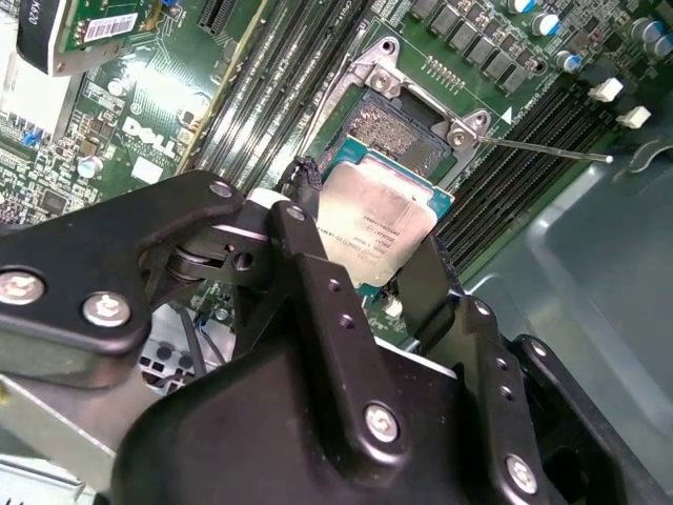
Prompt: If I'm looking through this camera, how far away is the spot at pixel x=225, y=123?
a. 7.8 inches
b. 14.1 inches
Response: a.

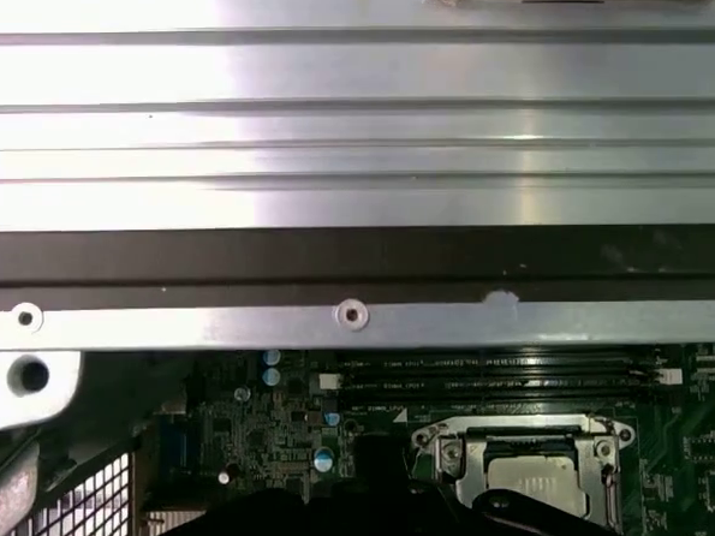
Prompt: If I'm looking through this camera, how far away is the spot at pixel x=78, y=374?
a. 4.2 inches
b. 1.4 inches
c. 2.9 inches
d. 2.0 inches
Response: c.

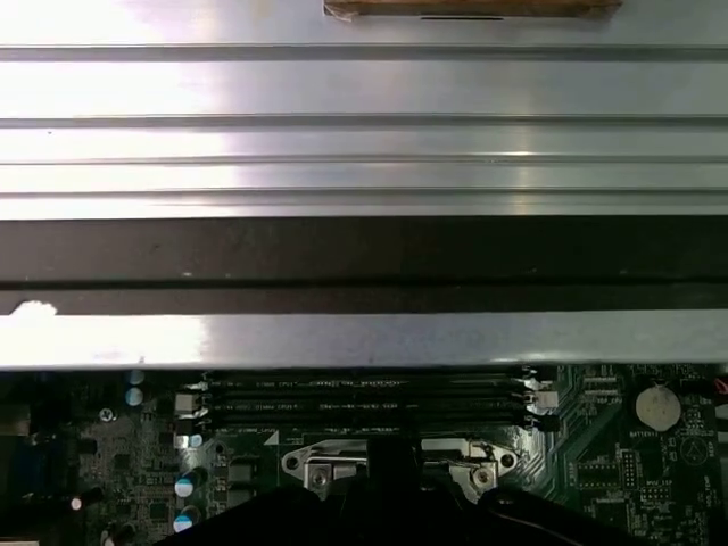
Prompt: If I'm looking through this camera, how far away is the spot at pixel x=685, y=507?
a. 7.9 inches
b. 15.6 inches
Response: a.

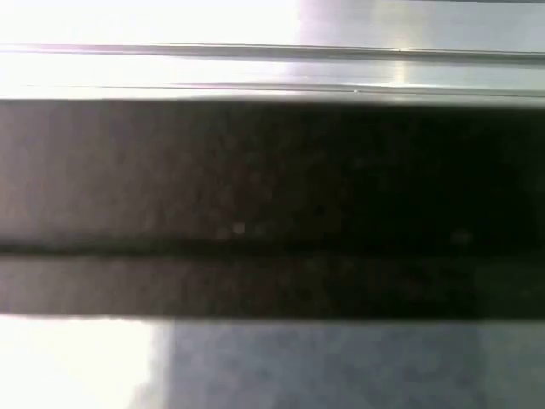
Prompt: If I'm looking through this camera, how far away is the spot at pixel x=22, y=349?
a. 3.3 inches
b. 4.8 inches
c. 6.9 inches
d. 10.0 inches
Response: c.

